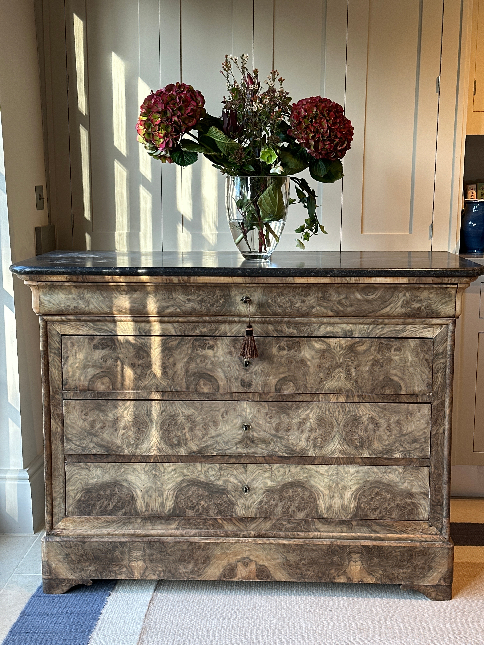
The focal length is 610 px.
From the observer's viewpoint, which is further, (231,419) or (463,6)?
(463,6)

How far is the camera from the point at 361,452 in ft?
6.50

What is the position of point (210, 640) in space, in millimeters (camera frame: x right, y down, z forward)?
(-94, 945, 1813)

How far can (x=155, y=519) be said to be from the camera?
2.02 meters

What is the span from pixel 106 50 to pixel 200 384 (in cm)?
152

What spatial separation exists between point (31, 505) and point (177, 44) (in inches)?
77.5

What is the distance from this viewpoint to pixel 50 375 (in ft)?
6.53

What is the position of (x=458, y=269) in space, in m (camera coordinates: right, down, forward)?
(0.65, -0.16, 1.83)

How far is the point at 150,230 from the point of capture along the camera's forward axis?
105 inches

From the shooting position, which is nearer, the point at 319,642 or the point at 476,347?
the point at 319,642

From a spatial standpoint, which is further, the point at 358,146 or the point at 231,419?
the point at 358,146

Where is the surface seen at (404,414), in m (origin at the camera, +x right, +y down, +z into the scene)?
(0.52, 0.30, 1.96)

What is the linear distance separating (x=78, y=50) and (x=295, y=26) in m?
0.91

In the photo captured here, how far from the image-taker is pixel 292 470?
1990 millimetres

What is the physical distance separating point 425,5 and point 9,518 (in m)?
2.68

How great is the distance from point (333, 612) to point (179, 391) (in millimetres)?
860

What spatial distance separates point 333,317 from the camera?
6.29ft

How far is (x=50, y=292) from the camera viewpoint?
193 centimetres

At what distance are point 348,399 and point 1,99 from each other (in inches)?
64.2

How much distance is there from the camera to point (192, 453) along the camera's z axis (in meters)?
2.00

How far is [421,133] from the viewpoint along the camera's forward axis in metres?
2.59
